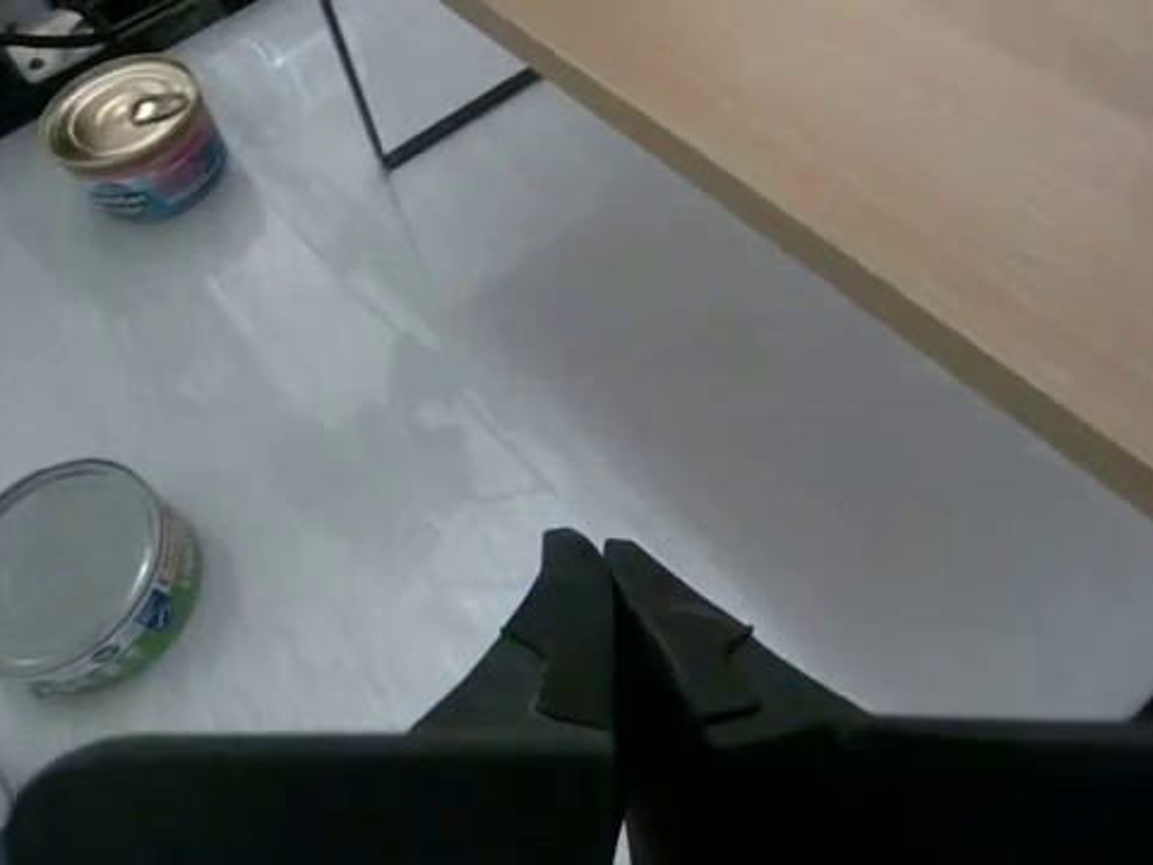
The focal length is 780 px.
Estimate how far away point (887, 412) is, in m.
0.310
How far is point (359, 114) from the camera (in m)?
0.446
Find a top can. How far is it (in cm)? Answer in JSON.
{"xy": [123, 109], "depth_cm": 40.5}
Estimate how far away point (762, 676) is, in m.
0.066
